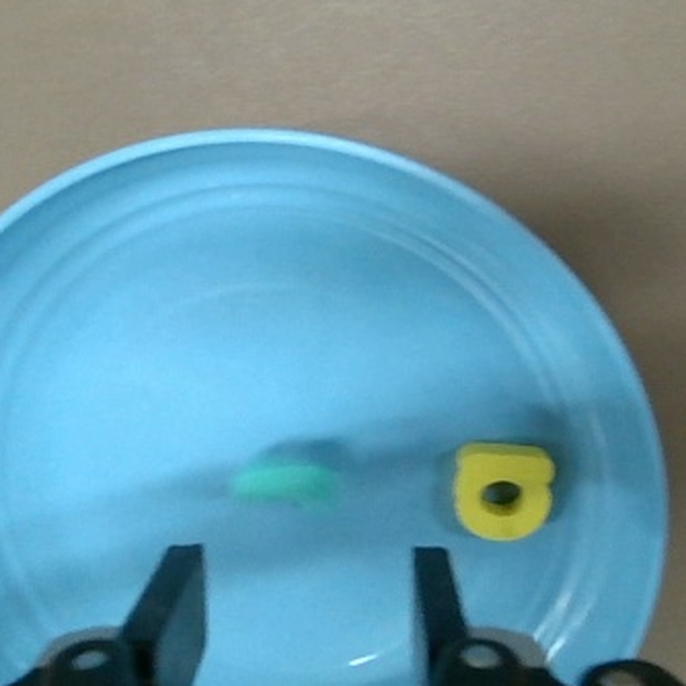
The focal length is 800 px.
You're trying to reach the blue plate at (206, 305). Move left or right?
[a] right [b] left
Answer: [b] left
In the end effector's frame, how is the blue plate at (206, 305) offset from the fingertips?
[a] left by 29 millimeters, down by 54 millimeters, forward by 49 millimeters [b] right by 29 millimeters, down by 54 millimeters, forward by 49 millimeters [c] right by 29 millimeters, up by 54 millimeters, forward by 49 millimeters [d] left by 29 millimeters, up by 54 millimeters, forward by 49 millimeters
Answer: [d] left by 29 millimeters, up by 54 millimeters, forward by 49 millimeters
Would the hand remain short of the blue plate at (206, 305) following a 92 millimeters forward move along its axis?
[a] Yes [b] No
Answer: [b] No
